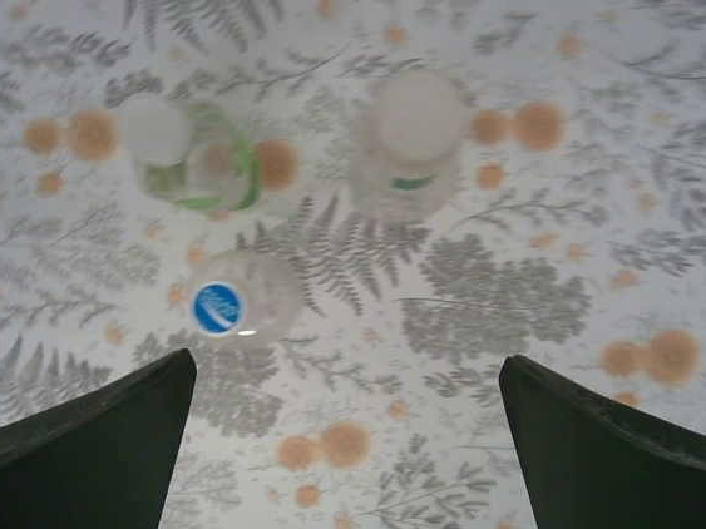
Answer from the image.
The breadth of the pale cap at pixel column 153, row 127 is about three centimetres.
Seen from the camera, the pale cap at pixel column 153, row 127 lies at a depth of twenty-four centimetres.
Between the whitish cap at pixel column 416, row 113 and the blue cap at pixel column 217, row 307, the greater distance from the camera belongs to the blue cap.
